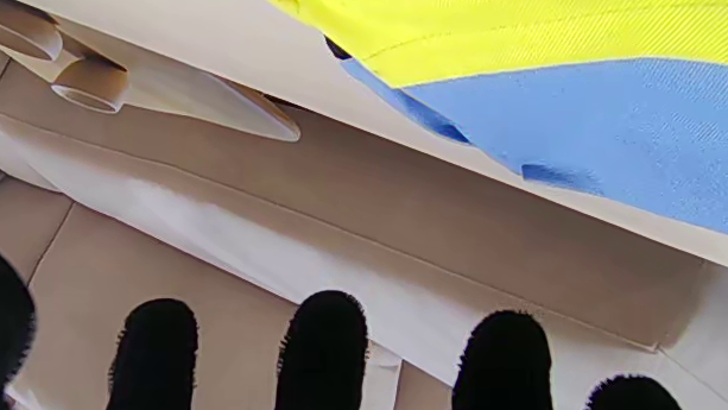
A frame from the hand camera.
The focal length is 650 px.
Estimate the camera's range to the surface at 54,257.
651 millimetres.
i need the depth for the surface at 412,190
575 millimetres.
From where the camera is, is the surface at 43,292 the more distant one compared to the surface at 272,16?
Yes.
Looking at this photo, what's the depth of the surface at 563,272?
531 millimetres.
